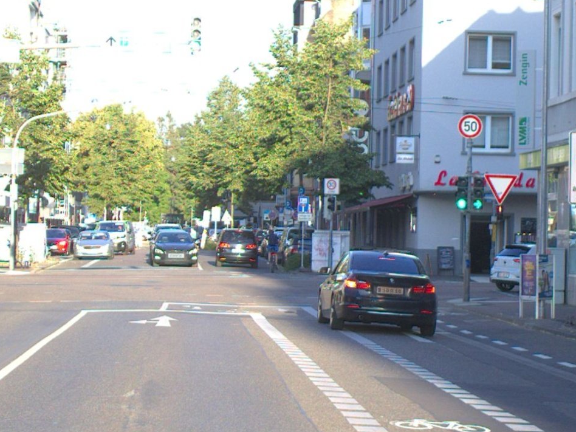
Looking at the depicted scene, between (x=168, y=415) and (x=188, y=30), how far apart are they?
104 feet

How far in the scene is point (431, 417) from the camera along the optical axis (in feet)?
59.5

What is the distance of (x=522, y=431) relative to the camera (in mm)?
17291

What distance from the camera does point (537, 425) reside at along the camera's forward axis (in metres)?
17.8

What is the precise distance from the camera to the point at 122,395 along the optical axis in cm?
1858

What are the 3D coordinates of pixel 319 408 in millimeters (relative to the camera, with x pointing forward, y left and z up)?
(18156, -274, -1668)

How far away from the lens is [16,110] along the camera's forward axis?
257 ft

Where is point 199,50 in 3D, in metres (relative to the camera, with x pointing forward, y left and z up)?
(47.91, 2.03, 3.78)

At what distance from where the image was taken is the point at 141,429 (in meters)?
15.4

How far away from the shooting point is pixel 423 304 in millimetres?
34692

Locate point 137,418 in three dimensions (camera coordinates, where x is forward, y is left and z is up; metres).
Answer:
(16.41, 1.19, -1.59)

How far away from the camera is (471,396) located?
21103 mm

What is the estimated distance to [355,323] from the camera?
116ft
